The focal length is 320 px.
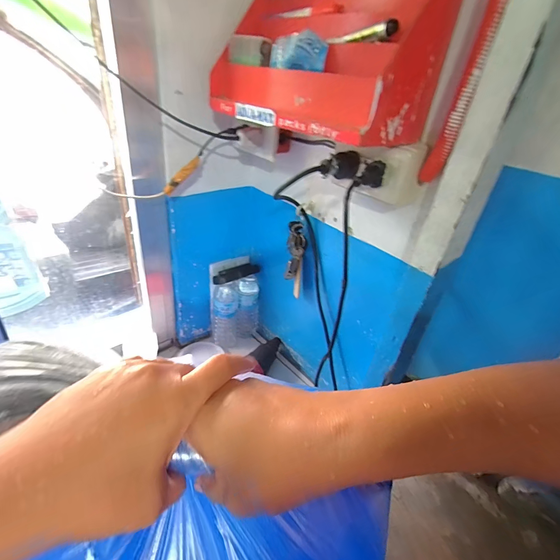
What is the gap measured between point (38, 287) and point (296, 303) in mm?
482

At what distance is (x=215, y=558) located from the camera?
21.1 cm

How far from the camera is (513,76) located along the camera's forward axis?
12.25 inches

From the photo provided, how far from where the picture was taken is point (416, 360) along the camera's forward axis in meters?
1.97

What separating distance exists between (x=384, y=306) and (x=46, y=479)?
47.6 centimetres

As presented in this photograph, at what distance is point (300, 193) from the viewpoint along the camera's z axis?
1.943 ft

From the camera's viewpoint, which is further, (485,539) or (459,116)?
(485,539)

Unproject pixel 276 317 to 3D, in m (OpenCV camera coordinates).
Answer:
(-0.008, 0.093, 0.793)

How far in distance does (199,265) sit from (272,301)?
0.20 metres

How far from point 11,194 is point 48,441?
465 millimetres

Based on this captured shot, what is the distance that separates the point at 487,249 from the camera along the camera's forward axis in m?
1.56

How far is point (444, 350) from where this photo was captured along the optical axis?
187.5 cm

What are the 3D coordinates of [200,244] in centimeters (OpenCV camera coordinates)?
(-17.5, -7.8, 70.7)

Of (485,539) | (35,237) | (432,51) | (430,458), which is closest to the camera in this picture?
(430,458)

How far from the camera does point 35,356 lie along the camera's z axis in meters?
0.21

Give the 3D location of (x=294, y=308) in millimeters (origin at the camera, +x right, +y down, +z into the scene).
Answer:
(33, 64, 729)

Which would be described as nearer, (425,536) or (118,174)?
(118,174)

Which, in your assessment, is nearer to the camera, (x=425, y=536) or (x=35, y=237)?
(x=35, y=237)

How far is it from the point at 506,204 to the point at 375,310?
121.7 centimetres

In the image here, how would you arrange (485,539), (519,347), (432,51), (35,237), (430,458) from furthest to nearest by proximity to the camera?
(519,347), (485,539), (35,237), (432,51), (430,458)

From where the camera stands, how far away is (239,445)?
0.576 ft

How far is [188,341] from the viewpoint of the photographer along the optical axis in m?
0.81

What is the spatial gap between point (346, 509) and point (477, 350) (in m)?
1.86
